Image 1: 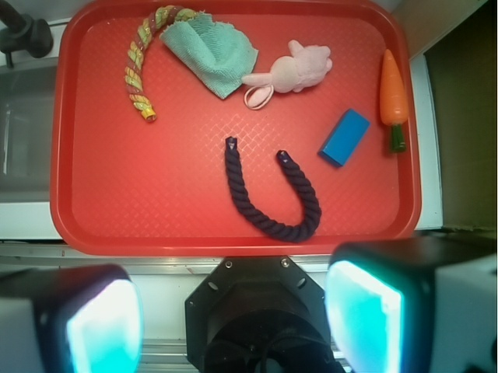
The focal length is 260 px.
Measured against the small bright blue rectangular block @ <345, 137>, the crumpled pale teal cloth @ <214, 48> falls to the left in the image.
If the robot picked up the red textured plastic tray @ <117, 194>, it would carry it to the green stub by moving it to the right in the frame.
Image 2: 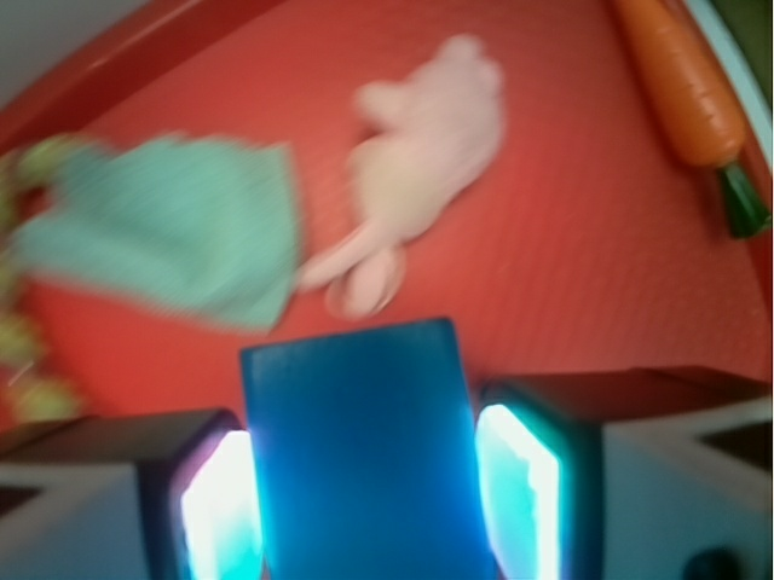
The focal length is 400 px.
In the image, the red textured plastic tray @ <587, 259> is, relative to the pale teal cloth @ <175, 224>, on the right.
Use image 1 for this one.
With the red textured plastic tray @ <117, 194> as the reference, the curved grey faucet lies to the left in the picture.
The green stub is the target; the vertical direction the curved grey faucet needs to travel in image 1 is down.
